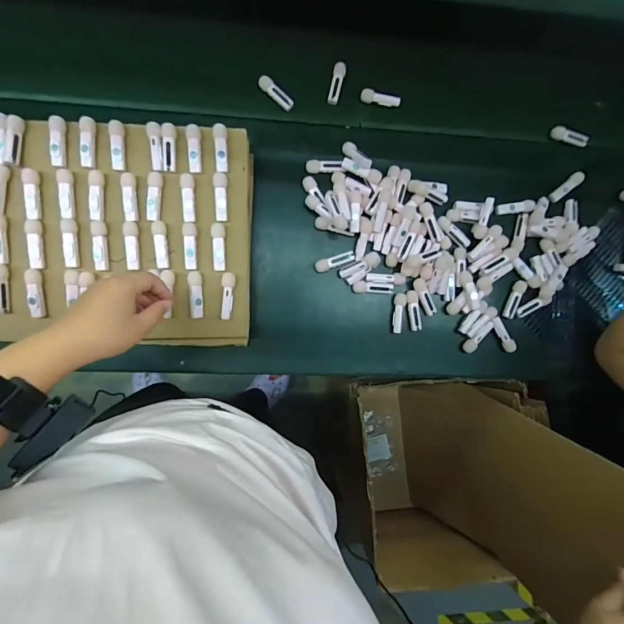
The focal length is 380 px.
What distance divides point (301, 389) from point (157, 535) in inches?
43.38

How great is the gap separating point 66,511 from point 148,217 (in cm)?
41.1

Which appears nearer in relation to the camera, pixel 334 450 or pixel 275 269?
pixel 275 269

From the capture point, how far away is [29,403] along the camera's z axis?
322mm

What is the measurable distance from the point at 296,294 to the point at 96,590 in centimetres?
48.8

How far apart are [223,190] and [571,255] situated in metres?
0.58

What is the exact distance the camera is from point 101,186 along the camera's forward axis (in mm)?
510

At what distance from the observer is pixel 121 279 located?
383 millimetres

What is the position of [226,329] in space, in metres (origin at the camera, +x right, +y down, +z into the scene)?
(-0.123, 0.025, 0.550)

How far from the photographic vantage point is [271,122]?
0.59 meters

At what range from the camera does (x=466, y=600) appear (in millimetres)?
1343

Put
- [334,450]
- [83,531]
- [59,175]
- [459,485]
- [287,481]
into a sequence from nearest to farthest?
[83,531] → [287,481] → [59,175] → [459,485] → [334,450]

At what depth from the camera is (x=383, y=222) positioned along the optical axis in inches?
23.54

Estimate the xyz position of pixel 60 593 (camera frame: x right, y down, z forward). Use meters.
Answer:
(-0.104, 0.116, 0.157)

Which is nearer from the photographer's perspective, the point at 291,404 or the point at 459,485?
the point at 459,485

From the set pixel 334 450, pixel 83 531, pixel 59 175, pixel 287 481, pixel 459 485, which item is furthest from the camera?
pixel 334 450

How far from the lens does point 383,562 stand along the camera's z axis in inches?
35.40

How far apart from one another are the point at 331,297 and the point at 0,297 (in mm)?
460

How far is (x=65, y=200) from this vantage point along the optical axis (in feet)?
1.66

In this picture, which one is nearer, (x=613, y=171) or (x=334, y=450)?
(x=613, y=171)

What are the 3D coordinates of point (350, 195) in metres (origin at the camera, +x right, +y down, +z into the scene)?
(0.061, -0.182, 0.596)

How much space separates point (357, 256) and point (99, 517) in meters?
0.49

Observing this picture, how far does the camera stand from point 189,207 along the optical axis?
1.720 feet
